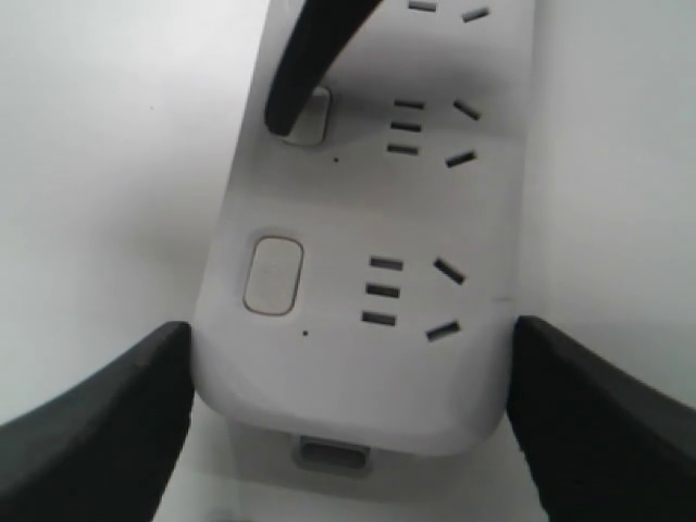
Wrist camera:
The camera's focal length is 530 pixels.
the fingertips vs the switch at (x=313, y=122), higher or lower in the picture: Lower.
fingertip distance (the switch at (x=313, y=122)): 2.4 inches.
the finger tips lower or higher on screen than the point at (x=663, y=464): Higher.
